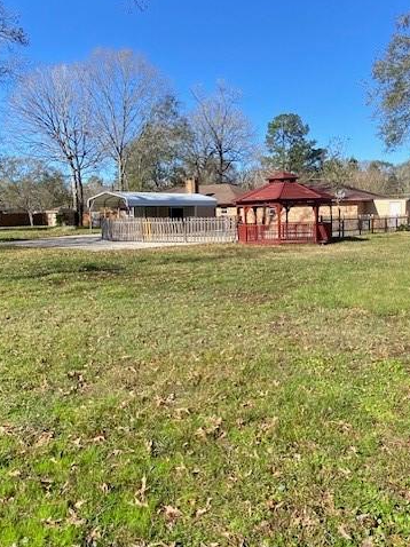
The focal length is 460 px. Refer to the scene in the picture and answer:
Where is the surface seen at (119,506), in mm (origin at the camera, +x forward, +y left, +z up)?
(2746, 500, -1370)

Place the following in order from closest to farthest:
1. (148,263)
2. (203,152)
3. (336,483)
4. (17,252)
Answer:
(336,483) → (148,263) → (17,252) → (203,152)

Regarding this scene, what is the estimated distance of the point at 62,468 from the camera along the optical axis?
3.17m

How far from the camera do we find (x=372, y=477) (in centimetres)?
290

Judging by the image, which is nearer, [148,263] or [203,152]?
[148,263]

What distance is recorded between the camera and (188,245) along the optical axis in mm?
22277

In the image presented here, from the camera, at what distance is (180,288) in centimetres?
971

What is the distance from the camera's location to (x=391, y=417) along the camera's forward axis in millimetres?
3671

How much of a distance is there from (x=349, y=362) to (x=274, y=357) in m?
0.82

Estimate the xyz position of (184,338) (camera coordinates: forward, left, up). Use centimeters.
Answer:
(602, 26, -84)

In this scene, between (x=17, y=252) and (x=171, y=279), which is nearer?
(x=171, y=279)

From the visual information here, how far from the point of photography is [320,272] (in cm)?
1152

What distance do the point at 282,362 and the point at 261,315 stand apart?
7.15 feet

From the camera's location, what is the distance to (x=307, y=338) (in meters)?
5.85

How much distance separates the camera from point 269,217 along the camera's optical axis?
35525 mm

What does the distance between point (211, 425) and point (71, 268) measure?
1053 cm

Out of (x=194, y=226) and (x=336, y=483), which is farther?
(x=194, y=226)

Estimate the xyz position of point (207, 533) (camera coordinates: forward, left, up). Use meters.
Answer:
(2.49, -0.02, -1.40)

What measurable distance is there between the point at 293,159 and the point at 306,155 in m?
1.77

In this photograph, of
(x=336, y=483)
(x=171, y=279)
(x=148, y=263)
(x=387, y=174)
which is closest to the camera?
(x=336, y=483)

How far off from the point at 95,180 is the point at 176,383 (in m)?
62.8

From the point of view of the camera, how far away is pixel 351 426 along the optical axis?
355 centimetres

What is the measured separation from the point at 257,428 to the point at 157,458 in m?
0.82
